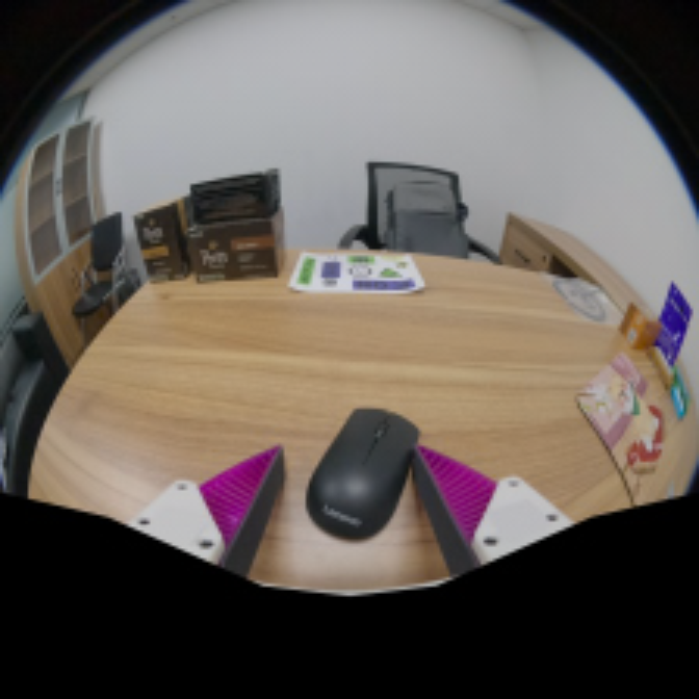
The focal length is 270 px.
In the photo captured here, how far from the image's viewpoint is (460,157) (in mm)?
1159

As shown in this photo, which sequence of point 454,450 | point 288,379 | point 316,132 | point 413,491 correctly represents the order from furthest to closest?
point 316,132 > point 288,379 > point 454,450 > point 413,491

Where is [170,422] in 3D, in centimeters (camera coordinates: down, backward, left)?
(6.9, -20.7, 16.8)

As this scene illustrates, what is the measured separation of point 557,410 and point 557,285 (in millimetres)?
379

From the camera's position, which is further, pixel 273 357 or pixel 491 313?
pixel 491 313

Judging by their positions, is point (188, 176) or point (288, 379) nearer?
point (288, 379)

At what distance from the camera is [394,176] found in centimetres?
98.8

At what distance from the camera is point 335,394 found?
24.4 centimetres

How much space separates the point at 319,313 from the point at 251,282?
143mm

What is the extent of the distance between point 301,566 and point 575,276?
1.137 m

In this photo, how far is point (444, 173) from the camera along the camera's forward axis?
98.2 cm

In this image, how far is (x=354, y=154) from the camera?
1209 mm

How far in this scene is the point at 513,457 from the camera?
0.193 m

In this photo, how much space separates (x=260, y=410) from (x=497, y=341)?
0.928ft

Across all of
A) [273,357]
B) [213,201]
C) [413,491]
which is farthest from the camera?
[213,201]

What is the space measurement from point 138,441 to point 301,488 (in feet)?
0.534

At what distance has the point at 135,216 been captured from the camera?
0.314m

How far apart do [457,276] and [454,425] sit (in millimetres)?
303

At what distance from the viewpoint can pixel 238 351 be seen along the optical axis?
11.13 inches

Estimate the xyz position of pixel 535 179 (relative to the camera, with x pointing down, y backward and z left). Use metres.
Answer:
(-1.056, -1.136, -1.158)

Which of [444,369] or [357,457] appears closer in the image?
[357,457]

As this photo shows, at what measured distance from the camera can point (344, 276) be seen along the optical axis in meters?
0.416

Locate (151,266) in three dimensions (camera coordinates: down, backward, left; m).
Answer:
(-0.150, -0.385, 0.365)
